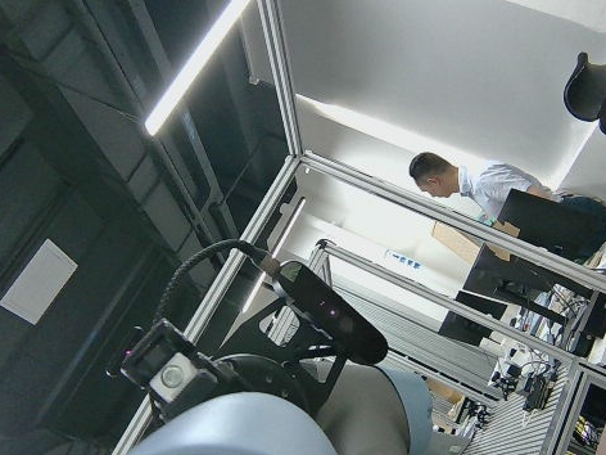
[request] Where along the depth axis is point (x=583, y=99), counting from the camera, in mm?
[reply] 2666
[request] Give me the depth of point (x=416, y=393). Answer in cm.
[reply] 48.4
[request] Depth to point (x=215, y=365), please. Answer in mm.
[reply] 298
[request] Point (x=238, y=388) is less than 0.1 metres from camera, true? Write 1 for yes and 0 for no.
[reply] 0
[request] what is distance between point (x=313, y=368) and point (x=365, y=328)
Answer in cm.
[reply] 5.1
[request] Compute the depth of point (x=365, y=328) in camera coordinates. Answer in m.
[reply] 0.379
